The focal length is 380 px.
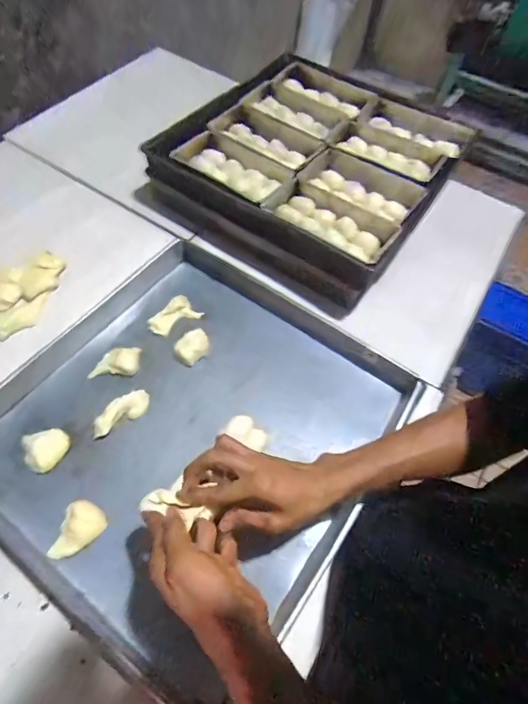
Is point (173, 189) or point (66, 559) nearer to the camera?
point (66, 559)

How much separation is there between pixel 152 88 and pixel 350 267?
1.015 metres

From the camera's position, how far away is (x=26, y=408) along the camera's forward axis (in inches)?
20.66

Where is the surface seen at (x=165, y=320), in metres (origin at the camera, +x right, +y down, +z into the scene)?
(-0.157, -0.050, 0.606)

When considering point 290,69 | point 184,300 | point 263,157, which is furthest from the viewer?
point 290,69

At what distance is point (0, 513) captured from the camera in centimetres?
45.9

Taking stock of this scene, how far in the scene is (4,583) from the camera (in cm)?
42.7

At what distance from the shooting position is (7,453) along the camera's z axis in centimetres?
49.1

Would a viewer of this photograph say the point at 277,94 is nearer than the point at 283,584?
No

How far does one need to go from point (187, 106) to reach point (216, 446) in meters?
1.172

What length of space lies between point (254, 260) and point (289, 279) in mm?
73

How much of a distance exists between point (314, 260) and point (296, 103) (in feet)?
1.498

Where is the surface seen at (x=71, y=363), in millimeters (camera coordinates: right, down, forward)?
(-288, 18, 571)

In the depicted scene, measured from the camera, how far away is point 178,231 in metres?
0.720

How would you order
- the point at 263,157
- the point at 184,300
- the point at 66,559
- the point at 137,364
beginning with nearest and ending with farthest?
the point at 66,559, the point at 137,364, the point at 184,300, the point at 263,157

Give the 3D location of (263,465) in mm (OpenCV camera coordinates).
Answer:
(-1, 112, 378)

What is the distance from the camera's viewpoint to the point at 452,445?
1.305 ft

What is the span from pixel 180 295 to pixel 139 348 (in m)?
0.113

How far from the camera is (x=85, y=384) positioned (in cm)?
54.7

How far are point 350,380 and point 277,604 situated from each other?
12.41 inches

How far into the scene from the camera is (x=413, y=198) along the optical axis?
73.6 cm

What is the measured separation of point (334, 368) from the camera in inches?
23.77

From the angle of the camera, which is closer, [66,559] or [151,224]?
[66,559]
